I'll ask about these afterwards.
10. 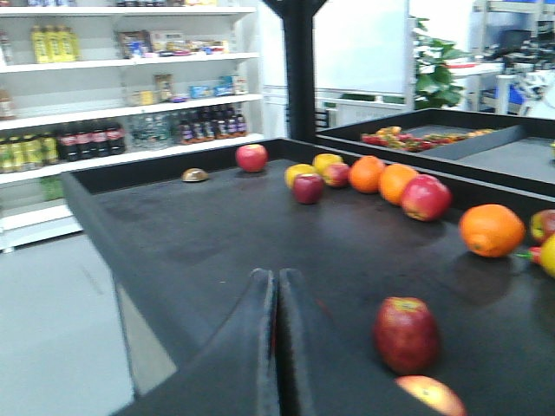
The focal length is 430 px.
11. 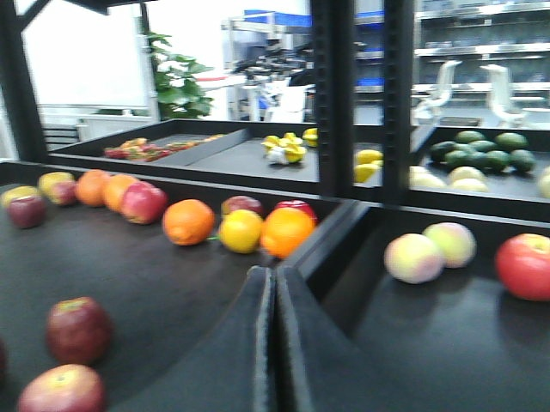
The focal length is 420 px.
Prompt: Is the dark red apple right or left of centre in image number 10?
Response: right

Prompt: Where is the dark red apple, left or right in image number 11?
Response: left

